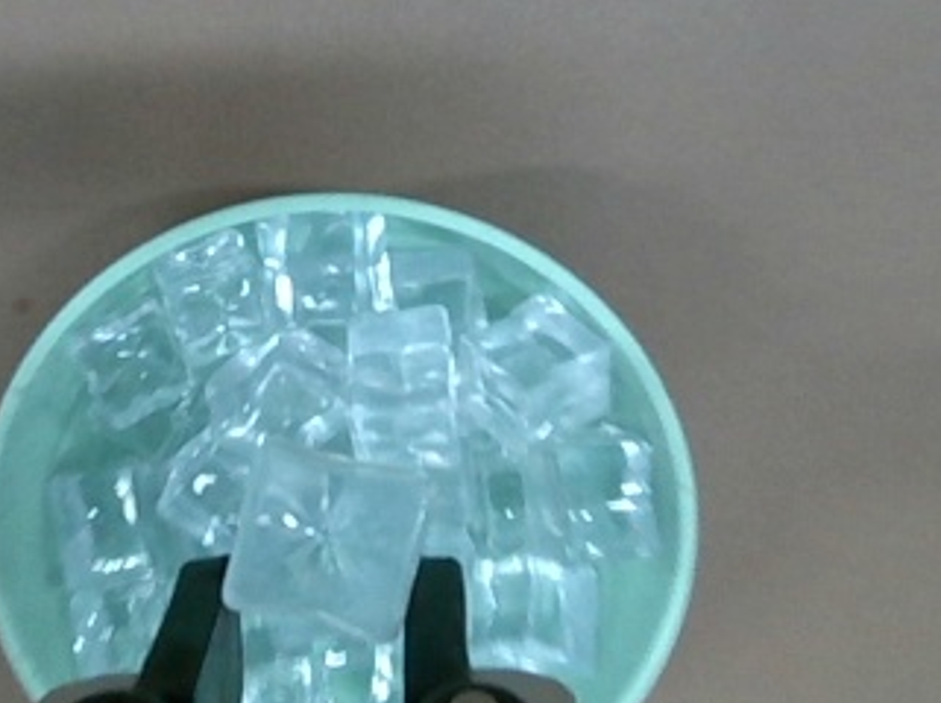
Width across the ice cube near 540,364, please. Looks like 1.1 inches.
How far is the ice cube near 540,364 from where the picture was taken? Approximately 8.5 inches.
